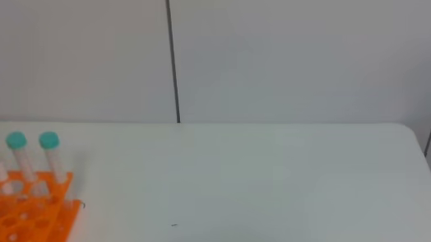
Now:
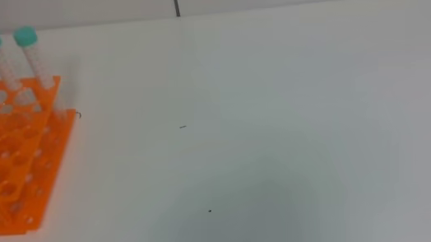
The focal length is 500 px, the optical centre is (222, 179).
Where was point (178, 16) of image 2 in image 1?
[179, 123]
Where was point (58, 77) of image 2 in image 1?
[71, 173]
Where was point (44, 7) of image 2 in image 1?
[61, 104]
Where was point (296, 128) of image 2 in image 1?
[273, 236]
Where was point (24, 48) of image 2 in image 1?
[46, 149]
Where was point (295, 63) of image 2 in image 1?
[277, 176]
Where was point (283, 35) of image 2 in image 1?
[268, 149]
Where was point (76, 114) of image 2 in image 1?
[81, 204]
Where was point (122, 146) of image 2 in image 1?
[120, 238]
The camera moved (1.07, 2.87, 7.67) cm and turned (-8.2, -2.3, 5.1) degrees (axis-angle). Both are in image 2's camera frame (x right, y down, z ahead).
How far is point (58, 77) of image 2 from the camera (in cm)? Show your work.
In image 1: (71, 173)
Lens distortion: small
Corrected for the turn = (71, 173) rotated by (8.2, 2.3, -5.1) degrees = (88, 114)
Parallax in y = 114 - 77 = 37 px
Pixels from centre = 114 - 179 = -65 px
Depth = (focal length × move down - pixels from centre × move ahead) / parallax = (500 × 2.87 - (-65) × 7.67) / 37 = (1435 - (-498.55)) / 37 = 1933.55 / 37 = 52.3 cm
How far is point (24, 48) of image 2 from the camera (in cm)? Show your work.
In image 1: (46, 149)
Lens distortion: small
Corrected for the turn = (46, 149) rotated by (8.2, 2.3, -5.1) degrees = (60, 92)
Parallax in y = 92 - 48 = 44 px
Pixels from centre = 92 - 179 = -87 px
Depth = (focal length × move down - pixels from centre × move ahead) / parallax = (500 × 2.87 - (-87) × 7.67) / 44 = (1435 - (-667.29)) / 44 = 2102.29 / 44 = 47.8 cm
